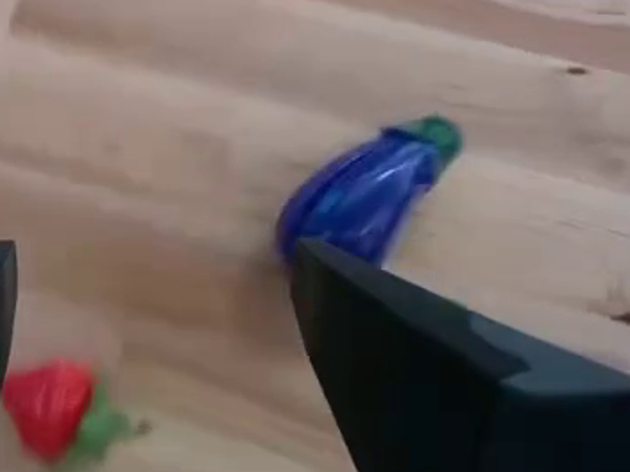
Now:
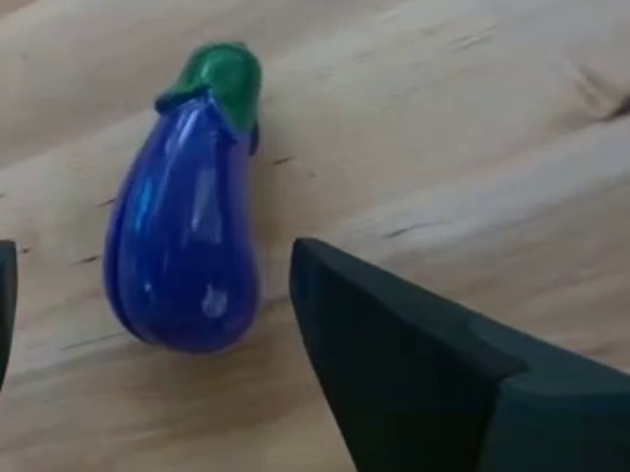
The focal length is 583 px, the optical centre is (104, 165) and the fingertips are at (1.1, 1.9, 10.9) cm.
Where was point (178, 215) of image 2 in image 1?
[354, 217]
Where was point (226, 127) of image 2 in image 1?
[426, 174]
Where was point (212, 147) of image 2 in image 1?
[405, 184]
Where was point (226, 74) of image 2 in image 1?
[442, 141]
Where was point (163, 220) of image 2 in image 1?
[344, 214]
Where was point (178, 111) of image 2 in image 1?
[403, 146]
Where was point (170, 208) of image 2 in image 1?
[353, 210]
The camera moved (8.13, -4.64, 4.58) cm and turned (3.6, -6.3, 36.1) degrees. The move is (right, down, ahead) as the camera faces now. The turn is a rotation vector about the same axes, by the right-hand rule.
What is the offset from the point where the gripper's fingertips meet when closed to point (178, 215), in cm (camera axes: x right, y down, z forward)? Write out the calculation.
Same point in image 1: (354, 217)
Lens distortion: small
Corrected for the turn = (354, 217) rotated by (-3.6, 6.3, -36.1) degrees = (422, 69)
Parallax in x = 422 - 178 = 244 px
Pixels from centre = 422 - 104 = 318 px
Depth = (focal length · move right - pixels from centre · move ahead) / parallax = (583 · 8.13 - 318 · 4.58) / 244 = (4739.79 - 1456.44) / 244 = 3283.35 / 244 = 13.5 cm
Right of the camera = (x - centre x) · depth / focal length = (178 - 104) · 13.5 / 583 = 1.7 cm
Down from the camera = (y - centre y) · depth / focal length = (215 - 165) · 13.5 / 583 = 1.2 cm
From the fingertips = (right, down, depth) - fingertips = (1.7, 1.2, 13.5) - (1.1, 1.9, 10.9) = (0.6, -0.7, 2.6) cm
Between the fingers? no
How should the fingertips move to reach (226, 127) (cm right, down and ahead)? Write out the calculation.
Same point in image 1: (426, 174)
Lens distortion: small
Corrected for the turn = (426, 174) rotated by (-3.6, 6.3, -36.1) degrees = (458, -13)
Parallax in x = 458 - 226 = 232 px
Pixels from centre = 458 - 104 = 354 px
Depth = (focal length · move right - pixels from centre · move ahead) / parallax = (583 · 8.13 - 354 · 4.58) / 232 = (4739.79 - 1621.32) / 232 = 3118.47 / 232 = 13.4 cm
Right of the camera = (x - centre x) · depth / focal length = (226 - 104) · 13.4 / 583 = 2.8 cm
Down from the camera = (y - centre y) · depth / focal length = (127 - 165) · 13.4 / 583 = -0.9 cm
From the fingertips = (right, down, depth) - fingertips = (2.8, -0.9, 13.4) - (1.1, 1.9, 10.9) = (1.7, -2.8, 2.5) cm
Between the fingers? no
